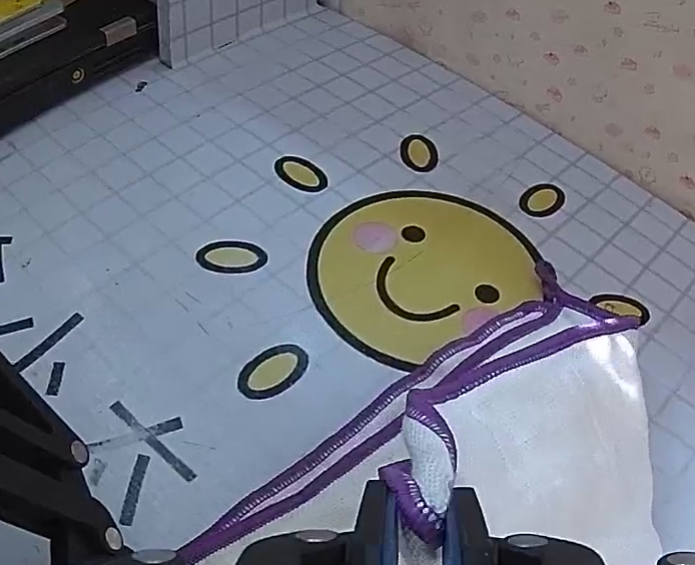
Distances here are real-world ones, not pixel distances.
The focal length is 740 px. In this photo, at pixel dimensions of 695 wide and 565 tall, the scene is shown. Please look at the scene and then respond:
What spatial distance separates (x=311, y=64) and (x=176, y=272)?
0.649ft

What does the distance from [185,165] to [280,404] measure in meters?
0.160

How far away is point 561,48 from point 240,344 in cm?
26.0

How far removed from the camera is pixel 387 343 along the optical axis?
1.077 ft

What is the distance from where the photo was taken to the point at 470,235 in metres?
0.380

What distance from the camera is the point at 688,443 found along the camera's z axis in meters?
0.304

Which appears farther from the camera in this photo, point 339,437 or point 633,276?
point 633,276

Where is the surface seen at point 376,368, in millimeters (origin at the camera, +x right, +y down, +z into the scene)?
(12, 37, 318)

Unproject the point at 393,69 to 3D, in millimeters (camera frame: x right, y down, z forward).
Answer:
(29, -141, 482)

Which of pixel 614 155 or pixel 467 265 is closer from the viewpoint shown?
pixel 467 265

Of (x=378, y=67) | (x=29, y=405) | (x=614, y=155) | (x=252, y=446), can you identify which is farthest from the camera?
(x=378, y=67)

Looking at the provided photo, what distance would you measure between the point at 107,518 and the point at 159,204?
0.204 m

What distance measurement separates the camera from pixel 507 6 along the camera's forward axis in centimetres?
42.9

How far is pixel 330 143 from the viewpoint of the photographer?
41.9 centimetres

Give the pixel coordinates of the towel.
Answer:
(572, 433)

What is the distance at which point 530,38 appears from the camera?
1.410 ft

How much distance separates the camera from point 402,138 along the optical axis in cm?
43.0

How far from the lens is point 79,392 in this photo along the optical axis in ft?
0.975
